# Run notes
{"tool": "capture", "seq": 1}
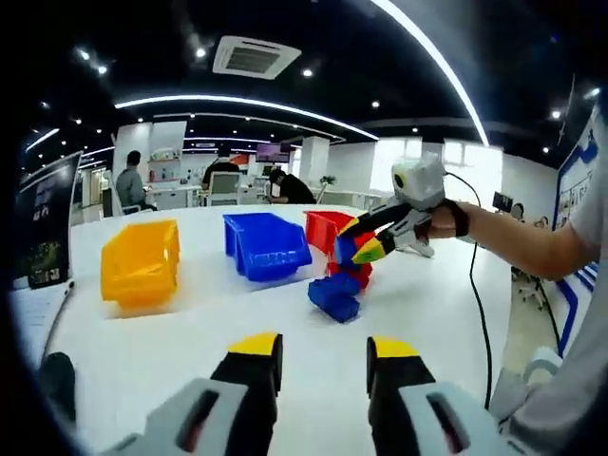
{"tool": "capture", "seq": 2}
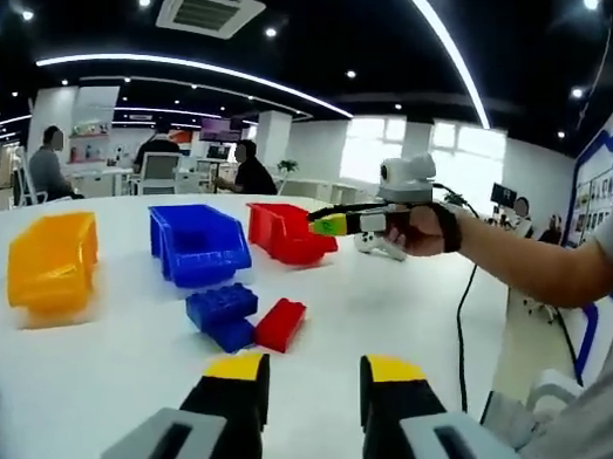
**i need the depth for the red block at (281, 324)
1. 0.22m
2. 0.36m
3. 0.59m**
1.

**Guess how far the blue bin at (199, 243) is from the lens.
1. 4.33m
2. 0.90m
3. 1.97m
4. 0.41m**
4.

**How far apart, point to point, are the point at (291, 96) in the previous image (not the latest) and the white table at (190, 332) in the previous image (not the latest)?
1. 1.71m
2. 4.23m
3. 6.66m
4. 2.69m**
2.

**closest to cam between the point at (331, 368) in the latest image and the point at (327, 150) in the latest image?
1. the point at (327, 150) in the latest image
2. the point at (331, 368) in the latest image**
2.

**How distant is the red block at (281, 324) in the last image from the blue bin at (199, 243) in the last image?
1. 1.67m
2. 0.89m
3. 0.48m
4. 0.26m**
4.

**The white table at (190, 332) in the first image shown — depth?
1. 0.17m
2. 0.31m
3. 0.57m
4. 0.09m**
1.

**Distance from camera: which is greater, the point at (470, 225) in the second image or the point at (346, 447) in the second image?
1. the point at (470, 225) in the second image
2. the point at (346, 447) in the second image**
1.

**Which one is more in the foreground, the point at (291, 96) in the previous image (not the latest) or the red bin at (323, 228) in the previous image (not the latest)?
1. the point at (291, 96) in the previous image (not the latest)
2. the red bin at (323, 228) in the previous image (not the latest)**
2.

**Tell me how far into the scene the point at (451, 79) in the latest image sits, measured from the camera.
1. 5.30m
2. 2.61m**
2.

